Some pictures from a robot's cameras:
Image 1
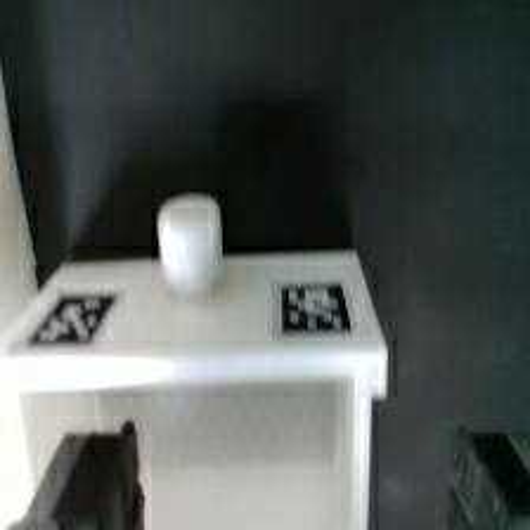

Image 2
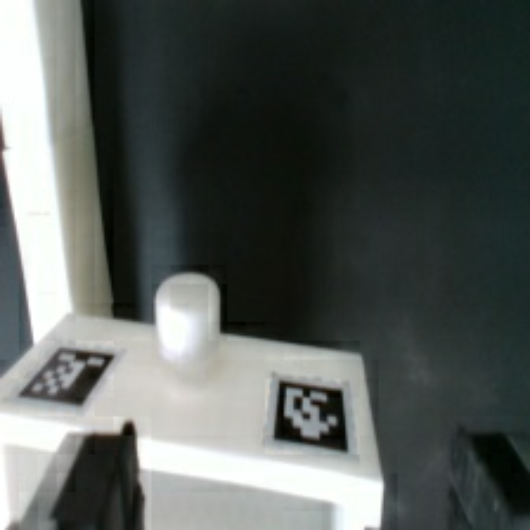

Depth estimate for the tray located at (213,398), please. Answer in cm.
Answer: 11.2
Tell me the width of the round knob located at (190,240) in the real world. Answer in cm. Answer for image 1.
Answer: 1.9
